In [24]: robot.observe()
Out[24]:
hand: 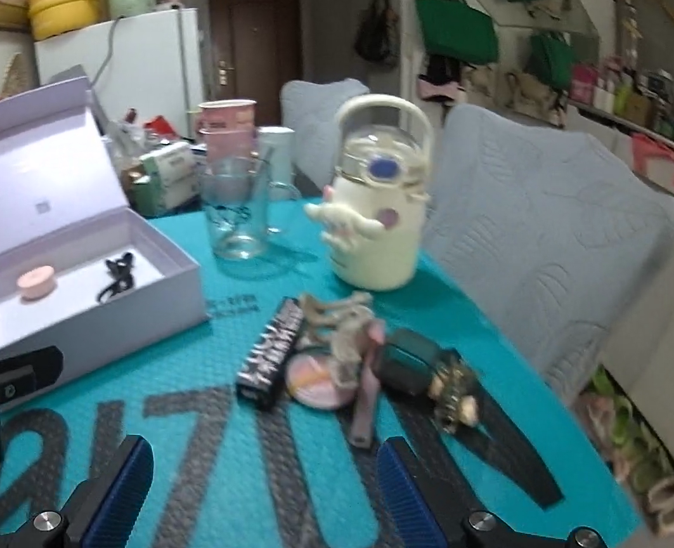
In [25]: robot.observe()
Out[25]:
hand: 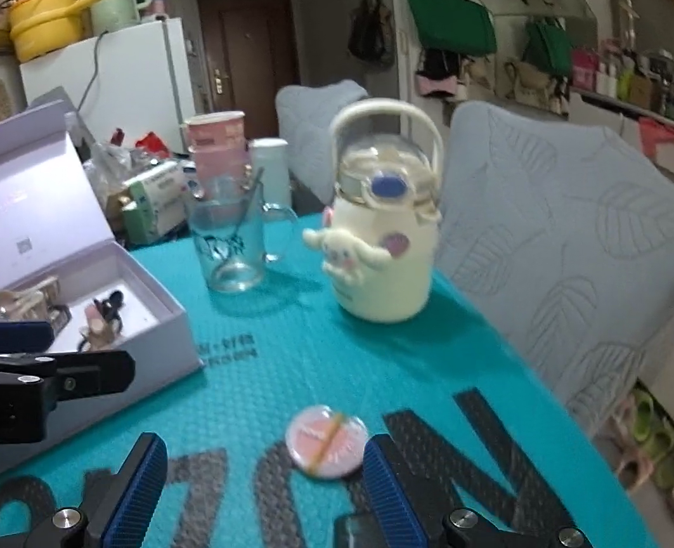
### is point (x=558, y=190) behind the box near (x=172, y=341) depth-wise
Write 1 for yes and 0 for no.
1

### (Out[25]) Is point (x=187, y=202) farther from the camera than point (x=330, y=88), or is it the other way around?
point (x=330, y=88)

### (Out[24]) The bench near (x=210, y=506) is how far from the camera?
approx. 0.194 meters

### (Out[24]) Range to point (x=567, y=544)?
approx. 0.064 meters

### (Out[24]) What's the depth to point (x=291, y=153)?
approx. 0.598 meters

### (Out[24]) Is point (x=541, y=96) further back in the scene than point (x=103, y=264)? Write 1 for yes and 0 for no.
1

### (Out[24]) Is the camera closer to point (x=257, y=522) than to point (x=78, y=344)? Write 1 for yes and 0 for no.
1

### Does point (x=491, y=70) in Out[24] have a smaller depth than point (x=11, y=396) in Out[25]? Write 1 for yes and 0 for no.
0

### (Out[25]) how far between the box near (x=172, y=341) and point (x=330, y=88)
approx. 0.770 meters

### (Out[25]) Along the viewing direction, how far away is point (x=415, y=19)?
approx. 1.606 meters

